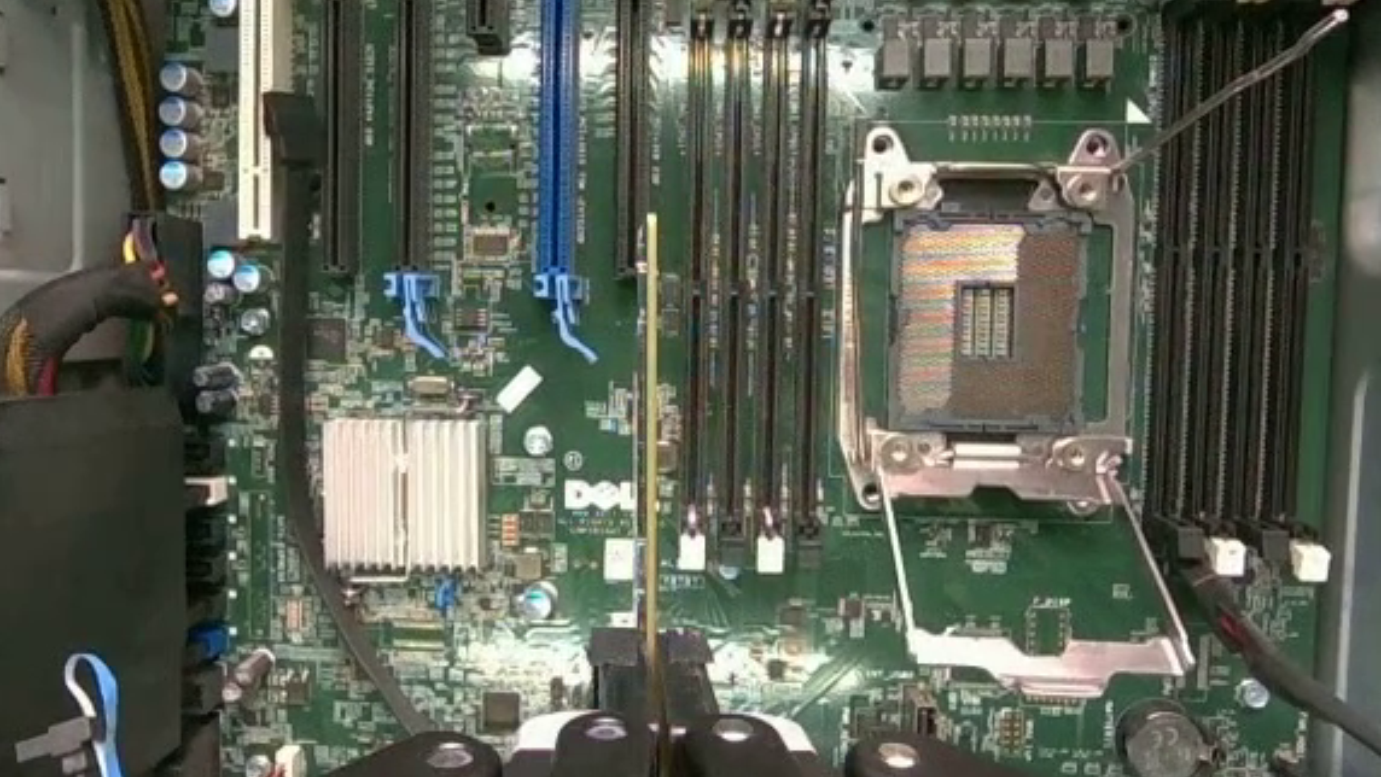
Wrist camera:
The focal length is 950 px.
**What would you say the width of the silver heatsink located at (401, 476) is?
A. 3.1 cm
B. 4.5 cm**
B

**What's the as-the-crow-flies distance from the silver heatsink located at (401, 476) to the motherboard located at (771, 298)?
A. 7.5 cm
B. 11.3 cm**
B

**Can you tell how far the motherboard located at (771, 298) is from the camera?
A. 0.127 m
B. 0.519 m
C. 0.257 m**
C

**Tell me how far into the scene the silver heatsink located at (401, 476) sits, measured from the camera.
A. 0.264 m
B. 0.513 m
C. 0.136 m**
A

